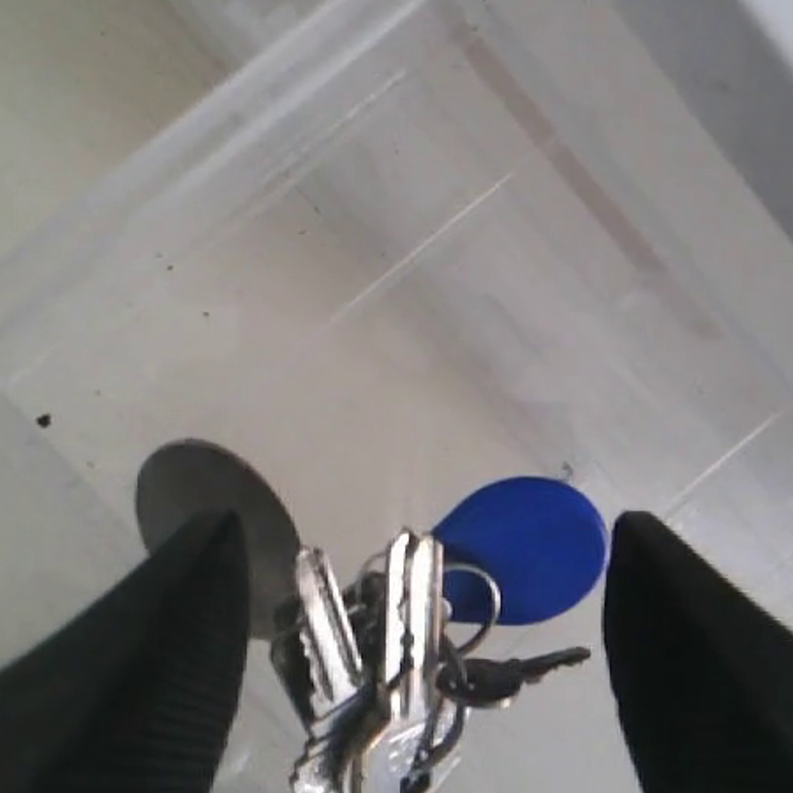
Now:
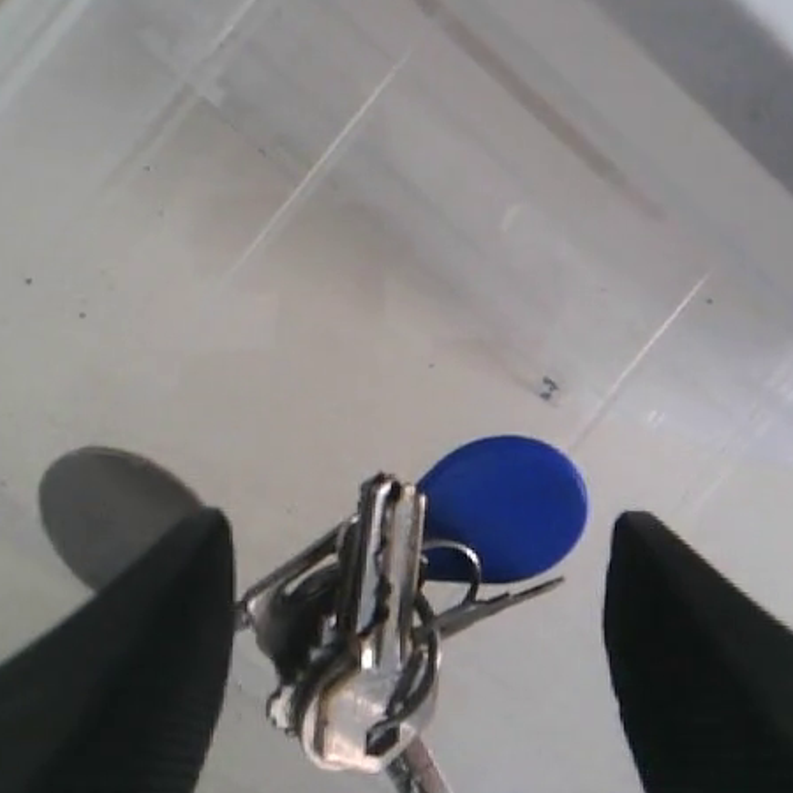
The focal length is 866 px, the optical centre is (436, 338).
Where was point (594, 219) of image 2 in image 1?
[634, 317]
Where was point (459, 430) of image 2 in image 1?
hidden
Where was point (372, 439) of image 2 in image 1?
[388, 505]
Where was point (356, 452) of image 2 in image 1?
[371, 515]
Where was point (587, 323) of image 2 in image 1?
[612, 416]
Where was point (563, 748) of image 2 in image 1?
out of view
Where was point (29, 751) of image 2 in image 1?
on the gripper
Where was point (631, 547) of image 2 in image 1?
on the gripper
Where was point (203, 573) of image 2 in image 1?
on the gripper
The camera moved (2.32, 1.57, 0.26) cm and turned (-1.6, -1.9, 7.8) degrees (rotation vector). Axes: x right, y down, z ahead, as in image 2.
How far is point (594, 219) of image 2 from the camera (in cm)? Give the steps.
Same point in image 1: (634, 317)
Lens distortion: small
Corrected for the turn = (634, 317) rotated by (1.6, 1.9, -7.8) degrees = (658, 264)
Parallax in x = 658 - 594 = 64 px
Pixels from centre = 658 - 436 = 222 px
Depth = (focal length · move right - pixels from centre · move ahead) / parallax = (866 · 2.32 - 222 · 0.26) / 64 = (2009.12 - 57.72) / 64 = 1951.4 / 64 = 30.5 cm
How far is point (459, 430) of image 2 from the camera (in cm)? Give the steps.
Same point in image 1: hidden, so can't triangulate
Depth ≈ 31.1 cm
